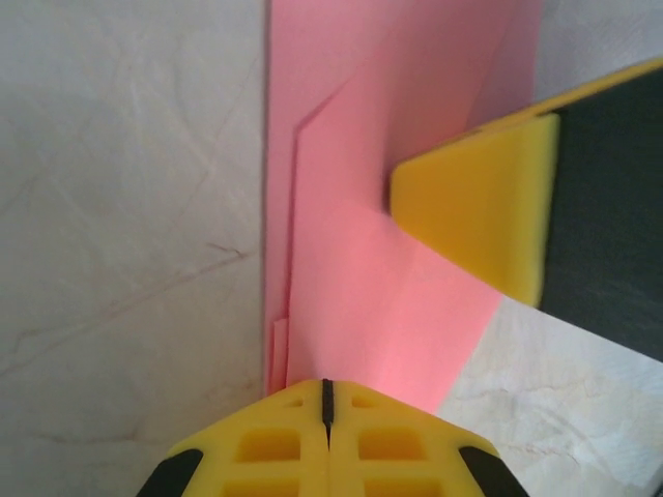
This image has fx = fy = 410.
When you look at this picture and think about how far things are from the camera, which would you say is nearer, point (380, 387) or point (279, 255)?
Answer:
point (279, 255)
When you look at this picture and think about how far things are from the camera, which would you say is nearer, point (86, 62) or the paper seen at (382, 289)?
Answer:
point (86, 62)
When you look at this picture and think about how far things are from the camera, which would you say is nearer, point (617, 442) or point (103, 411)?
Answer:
point (103, 411)
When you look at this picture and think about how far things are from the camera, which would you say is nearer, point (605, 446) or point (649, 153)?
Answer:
point (649, 153)
